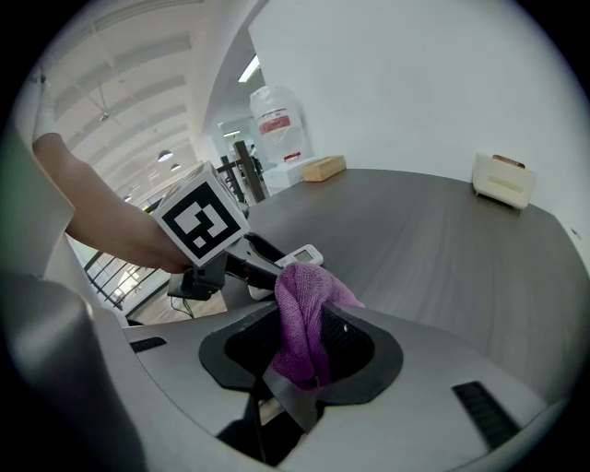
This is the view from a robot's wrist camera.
camera range to pixel (259, 232)	39.2 cm
the purple cloth at (305, 317) depth	9.6 cm
pixel (348, 269) minus pixel (396, 312) depth	7.6 cm
pixel (173, 238) depth	9.1 cm
camera-to-pixel (297, 265) distance	11.2 cm
